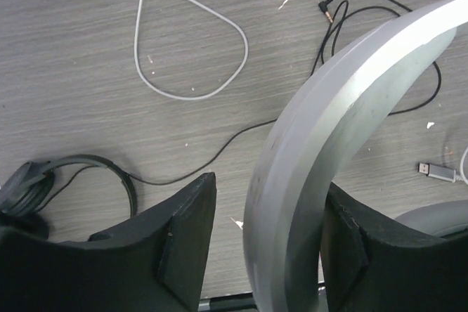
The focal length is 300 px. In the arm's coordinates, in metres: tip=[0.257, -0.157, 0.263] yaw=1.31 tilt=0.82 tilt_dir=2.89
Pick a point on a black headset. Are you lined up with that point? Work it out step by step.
Black headset: at (19, 201)
Where the gripper would land if lowered vertically: (263, 181)
Gap right in the picture ≈ -0.296 m
Gap up in the picture ≈ -0.060 m
Picture right, in the arm's axes = (cos(yaw), sin(yaw)) = (cos(1.31), sin(1.31)) = (0.258, 0.966)
Picture up, in the arm's axes = (-sin(yaw), cos(yaw)) = (-0.966, 0.258)
Move = gap right * picture right + gap up * picture up = -0.296 * (0.258, 0.966) + (-0.060) * (-0.966, 0.258) = (-0.018, -0.301) m
Target = tip + move = (0.257, -0.157) + (-0.018, -0.301) = (0.239, -0.458) m
Length of the move = sqrt((-0.018)^2 + (-0.301)^2) = 0.302 m
Lined up (within 0.02 m)? 0.302 >= 0.02, so no
